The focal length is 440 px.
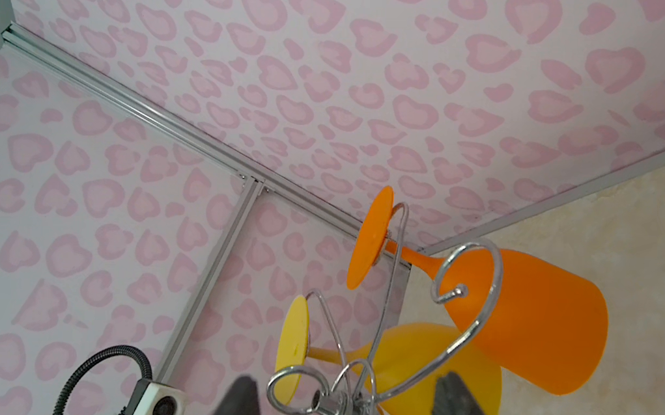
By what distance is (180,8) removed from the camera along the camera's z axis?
2.164ft

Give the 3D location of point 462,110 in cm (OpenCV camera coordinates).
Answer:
(18.7, -13.2, 61.3)

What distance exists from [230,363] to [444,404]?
853mm

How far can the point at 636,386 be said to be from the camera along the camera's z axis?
1.481ft

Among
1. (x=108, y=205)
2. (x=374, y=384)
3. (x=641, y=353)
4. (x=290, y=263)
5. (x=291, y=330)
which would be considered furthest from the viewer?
(x=290, y=263)

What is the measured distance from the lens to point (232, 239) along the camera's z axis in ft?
2.99

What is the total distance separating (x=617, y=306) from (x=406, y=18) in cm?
39.7

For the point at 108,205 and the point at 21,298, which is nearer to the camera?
the point at 21,298

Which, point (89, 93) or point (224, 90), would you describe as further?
point (89, 93)

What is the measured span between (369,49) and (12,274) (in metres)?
0.70

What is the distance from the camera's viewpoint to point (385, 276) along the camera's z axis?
1049 millimetres

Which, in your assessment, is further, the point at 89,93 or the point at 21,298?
the point at 89,93

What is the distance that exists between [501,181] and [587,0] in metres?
0.33

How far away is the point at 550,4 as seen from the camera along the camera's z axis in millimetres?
439

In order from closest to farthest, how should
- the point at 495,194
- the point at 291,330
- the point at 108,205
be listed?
the point at 291,330 → the point at 495,194 → the point at 108,205

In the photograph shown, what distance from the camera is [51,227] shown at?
0.82 meters

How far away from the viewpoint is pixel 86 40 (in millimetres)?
811

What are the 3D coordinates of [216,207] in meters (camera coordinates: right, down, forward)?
(-0.245, -0.004, 0.937)

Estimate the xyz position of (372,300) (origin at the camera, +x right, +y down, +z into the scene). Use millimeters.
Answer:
(91, 191, 1020)

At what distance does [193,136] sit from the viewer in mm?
926

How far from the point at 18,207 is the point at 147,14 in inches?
16.03

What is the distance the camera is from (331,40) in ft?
1.97

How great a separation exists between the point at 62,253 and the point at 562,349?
0.82 metres
